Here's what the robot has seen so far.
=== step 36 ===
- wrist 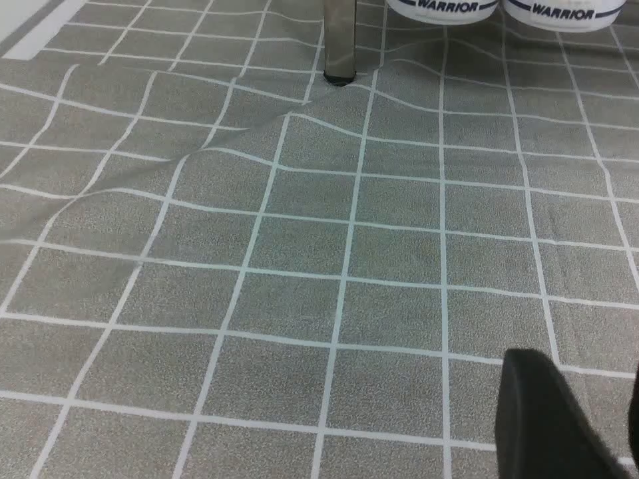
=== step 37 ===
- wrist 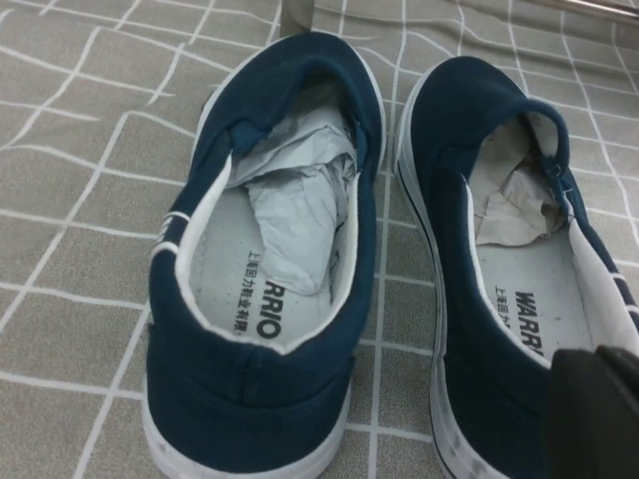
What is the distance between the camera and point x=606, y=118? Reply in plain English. Around 41.8 cm.
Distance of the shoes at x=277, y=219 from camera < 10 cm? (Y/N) N
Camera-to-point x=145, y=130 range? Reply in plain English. That's 33.4 cm.
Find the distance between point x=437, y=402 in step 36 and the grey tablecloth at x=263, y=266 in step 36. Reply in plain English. Approximately 10.6 cm.
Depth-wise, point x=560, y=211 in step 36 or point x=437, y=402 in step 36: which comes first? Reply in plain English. The closer one is point x=437, y=402 in step 36.
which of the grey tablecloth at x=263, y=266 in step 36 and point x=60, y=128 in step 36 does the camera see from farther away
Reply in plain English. point x=60, y=128 in step 36
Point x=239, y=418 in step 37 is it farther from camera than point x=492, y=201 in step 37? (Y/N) N
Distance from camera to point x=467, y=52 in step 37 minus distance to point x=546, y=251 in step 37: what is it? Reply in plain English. Estimated 18.8 cm.
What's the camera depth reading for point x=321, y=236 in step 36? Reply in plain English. Estimated at 30.7 cm.
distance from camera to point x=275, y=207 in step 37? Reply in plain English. Its depth is about 25.1 cm.
